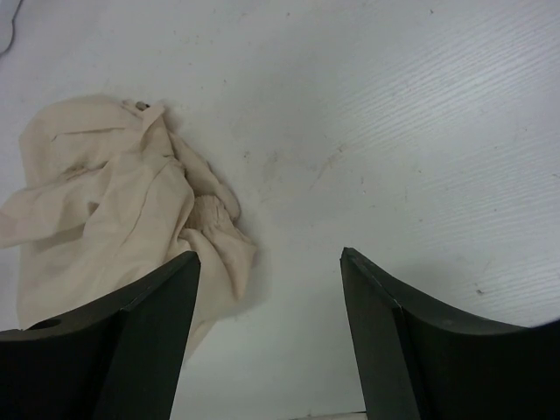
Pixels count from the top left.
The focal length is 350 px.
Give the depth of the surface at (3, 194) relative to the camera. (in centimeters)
49.9 cm
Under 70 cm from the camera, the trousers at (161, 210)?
yes
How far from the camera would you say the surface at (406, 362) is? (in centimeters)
7.3 cm
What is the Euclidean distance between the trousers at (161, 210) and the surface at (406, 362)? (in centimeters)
28.0 cm
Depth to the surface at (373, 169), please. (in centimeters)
29.8 cm
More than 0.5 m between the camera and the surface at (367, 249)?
no
